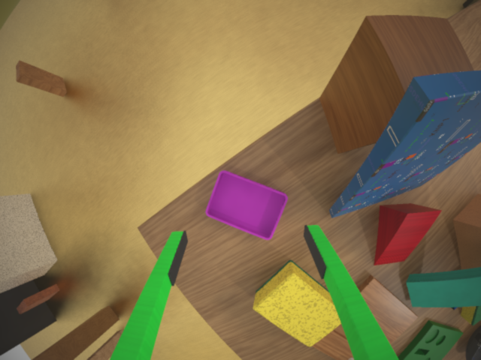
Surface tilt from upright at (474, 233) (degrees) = 0
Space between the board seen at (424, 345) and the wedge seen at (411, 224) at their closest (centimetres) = 14.2
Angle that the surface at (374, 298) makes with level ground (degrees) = 0
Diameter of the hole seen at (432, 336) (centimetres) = 2.9
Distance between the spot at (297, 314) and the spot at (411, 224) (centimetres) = 14.6
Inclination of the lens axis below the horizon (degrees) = 82
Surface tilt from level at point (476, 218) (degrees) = 90
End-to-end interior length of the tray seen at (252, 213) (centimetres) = 7.1
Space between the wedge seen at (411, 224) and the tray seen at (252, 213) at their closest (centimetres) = 11.0
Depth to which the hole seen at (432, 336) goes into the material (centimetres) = 0.4
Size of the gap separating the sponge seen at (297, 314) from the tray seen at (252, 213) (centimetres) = 3.6
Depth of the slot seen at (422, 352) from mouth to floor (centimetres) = 1.4
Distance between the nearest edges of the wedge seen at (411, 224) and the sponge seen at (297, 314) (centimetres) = 5.8
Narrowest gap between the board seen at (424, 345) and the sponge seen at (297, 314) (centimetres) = 18.1
